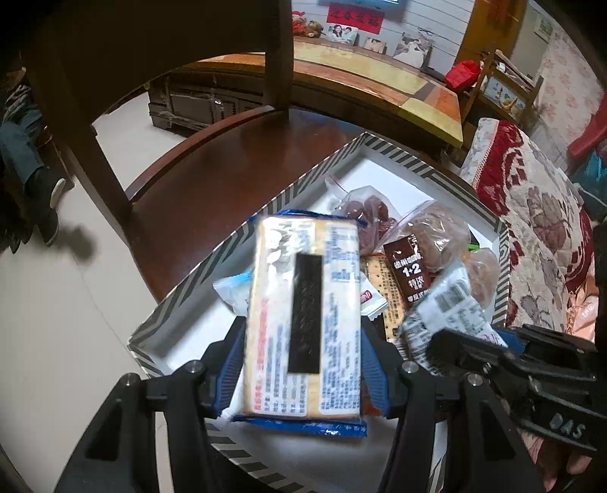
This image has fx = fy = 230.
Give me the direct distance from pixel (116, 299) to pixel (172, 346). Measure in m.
0.655
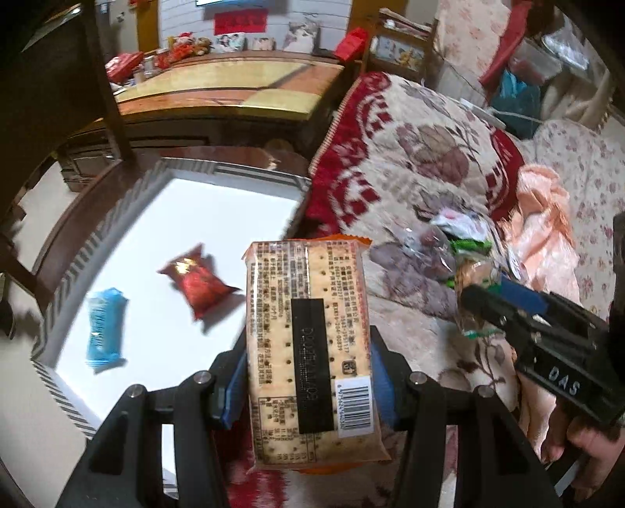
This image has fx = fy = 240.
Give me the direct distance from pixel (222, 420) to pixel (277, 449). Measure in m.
0.033
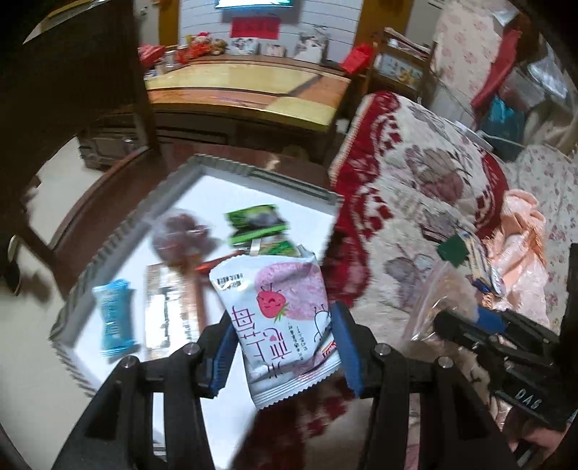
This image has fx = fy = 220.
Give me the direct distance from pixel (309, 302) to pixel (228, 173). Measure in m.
0.255
